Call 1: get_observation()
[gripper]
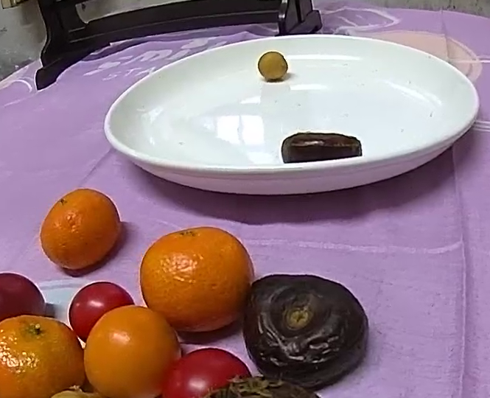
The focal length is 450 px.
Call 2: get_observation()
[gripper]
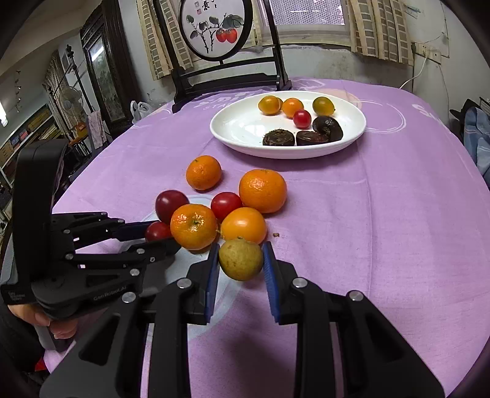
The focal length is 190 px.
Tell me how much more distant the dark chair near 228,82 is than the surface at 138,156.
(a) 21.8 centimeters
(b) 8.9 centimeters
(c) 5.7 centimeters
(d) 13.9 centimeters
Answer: d
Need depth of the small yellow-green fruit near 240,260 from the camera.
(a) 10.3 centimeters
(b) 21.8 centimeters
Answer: a
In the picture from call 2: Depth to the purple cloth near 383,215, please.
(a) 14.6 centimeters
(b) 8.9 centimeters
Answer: a
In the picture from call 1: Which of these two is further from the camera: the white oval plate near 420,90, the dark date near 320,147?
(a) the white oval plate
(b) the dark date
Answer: a
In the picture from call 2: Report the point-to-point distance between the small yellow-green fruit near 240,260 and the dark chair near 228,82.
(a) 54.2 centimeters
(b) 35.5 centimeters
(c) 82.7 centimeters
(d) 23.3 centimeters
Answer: a
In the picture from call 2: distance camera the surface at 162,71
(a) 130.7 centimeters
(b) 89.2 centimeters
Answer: b
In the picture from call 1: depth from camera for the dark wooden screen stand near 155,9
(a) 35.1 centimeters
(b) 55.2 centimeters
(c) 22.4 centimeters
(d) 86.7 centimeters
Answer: b
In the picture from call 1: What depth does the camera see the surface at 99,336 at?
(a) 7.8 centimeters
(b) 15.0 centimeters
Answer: b
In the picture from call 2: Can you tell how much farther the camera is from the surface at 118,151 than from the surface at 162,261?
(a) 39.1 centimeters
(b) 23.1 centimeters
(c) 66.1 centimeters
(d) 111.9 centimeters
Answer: b
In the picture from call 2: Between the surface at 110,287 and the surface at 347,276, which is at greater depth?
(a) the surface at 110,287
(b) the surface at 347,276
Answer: b
